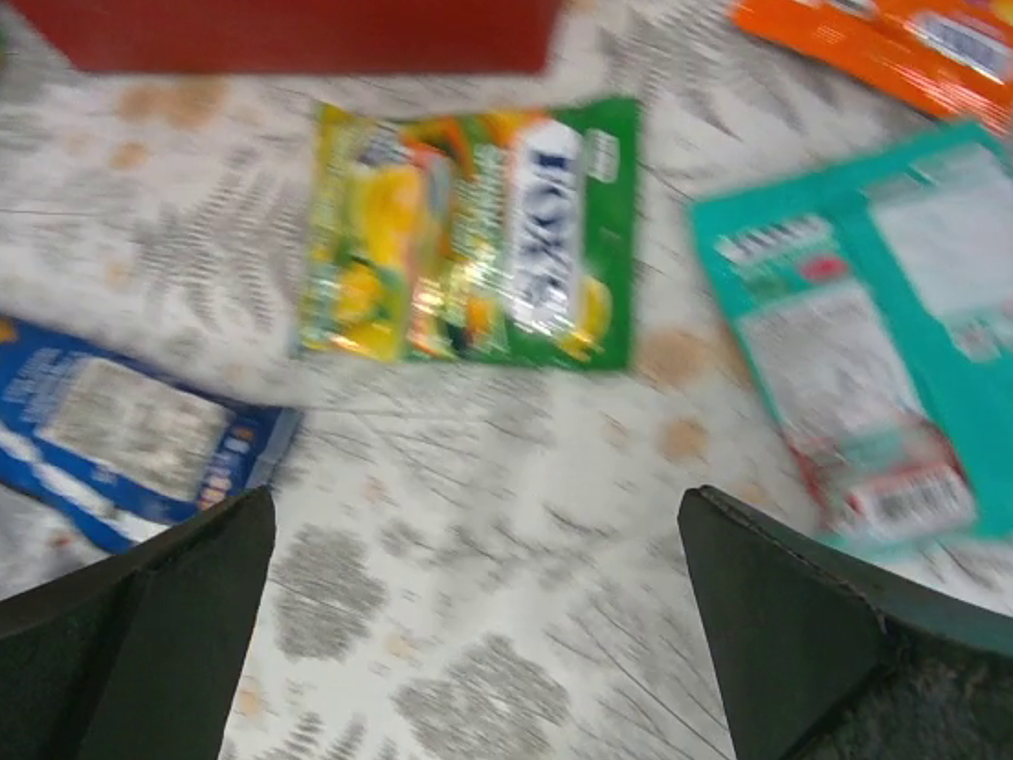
Left or right: which direction should I push the teal packet at (887, 360) to close its gap with the photo's centre line? Format: JSON
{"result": "left"}
Is the yellow-green packet at (474, 234)'s pixel column index in the image lower than the teal packet at (887, 360)'s? Format: JSON
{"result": "yes"}
Panning which way, right or left, would bring the long blue bag at (72, 417) through the centre of the view before it exits? Format: JSON
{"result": "left"}
